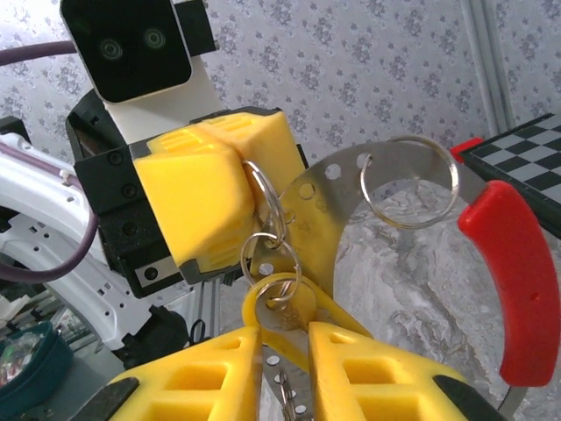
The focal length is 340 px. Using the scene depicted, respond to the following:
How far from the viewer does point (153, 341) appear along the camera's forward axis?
432 millimetres

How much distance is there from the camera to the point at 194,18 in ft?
0.49

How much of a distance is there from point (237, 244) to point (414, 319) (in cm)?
41.0

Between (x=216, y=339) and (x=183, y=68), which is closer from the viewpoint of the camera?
(x=216, y=339)

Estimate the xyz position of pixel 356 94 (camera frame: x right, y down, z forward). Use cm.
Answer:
(15.5, -24.1, 70.7)

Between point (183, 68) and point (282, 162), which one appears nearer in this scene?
point (282, 162)

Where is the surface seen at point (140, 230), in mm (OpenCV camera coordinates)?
(-63, 9, 151)

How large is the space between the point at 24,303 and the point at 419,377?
1467 mm

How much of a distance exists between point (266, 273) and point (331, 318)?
0.084ft

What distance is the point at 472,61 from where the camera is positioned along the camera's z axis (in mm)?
719

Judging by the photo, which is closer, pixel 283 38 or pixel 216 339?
pixel 216 339

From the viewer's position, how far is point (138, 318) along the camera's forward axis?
0.43 metres

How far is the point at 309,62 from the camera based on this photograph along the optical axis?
0.67 meters

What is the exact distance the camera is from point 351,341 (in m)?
0.08

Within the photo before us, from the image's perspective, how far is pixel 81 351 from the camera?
76.7cm

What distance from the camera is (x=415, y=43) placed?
0.69 metres

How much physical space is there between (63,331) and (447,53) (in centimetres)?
112.9

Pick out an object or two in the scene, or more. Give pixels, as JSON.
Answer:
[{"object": "key", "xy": [302, 303]}, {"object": "keyring", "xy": [363, 189]}]
